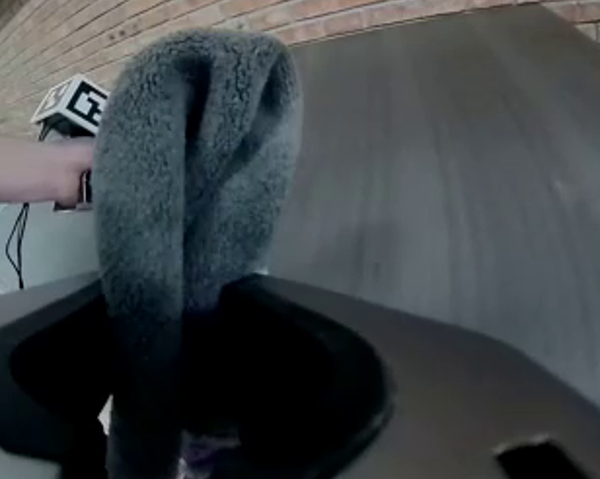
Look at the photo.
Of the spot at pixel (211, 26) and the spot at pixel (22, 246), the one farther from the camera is the spot at pixel (211, 26).
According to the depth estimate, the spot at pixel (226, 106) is 6.3 centimetres from the camera.
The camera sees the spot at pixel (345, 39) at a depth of 64.5 centimetres.
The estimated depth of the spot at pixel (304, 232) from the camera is 33.6 centimetres.
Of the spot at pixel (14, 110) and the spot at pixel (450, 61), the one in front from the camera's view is the spot at pixel (450, 61).
